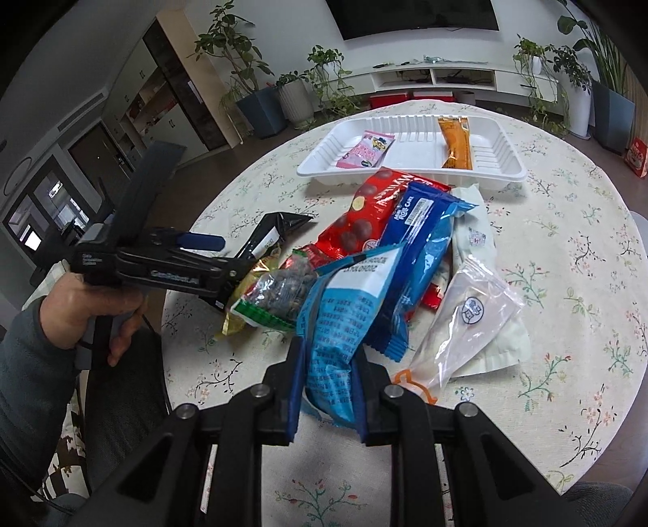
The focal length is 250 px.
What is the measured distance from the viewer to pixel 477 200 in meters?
0.171

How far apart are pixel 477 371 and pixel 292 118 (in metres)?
2.495

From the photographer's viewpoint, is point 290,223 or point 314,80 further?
point 314,80

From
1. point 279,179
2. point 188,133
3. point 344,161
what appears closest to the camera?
point 344,161

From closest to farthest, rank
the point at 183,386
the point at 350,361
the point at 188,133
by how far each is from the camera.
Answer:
1. the point at 350,361
2. the point at 183,386
3. the point at 188,133

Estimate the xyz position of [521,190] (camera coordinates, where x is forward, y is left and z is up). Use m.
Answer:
(0.192, -0.212, 0.098)

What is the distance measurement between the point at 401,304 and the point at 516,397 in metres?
0.096

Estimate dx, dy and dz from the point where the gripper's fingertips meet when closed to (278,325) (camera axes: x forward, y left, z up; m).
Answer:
(0.038, 0.033, 0.006)

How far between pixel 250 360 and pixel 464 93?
86.33 inches

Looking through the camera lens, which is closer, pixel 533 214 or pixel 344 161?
pixel 533 214

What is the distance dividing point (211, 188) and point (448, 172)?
2217mm

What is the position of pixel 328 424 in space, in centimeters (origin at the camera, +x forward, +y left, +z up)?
(13.0, -0.2, -8.5)

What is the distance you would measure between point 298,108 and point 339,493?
2.484m

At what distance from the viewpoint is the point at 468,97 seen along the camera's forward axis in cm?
128.4

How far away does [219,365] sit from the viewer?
0.629ft

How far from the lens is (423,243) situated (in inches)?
5.60

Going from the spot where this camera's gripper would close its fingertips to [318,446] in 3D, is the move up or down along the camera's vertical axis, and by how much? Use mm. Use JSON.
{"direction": "down", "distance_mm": 60}

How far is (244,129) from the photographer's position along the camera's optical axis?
2449 millimetres

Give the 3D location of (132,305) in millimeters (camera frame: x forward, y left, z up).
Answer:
(148, 148, -18)

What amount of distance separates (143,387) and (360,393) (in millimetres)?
236

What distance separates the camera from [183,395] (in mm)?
179

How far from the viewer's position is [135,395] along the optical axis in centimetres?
17.3

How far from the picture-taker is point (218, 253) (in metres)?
0.301

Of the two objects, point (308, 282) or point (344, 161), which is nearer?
point (308, 282)

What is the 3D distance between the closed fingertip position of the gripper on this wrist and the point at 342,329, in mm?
37

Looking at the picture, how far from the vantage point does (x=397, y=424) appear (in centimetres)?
6.4

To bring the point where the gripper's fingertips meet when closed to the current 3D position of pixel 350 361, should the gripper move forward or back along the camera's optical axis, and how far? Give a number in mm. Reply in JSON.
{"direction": "back", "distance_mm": 34}
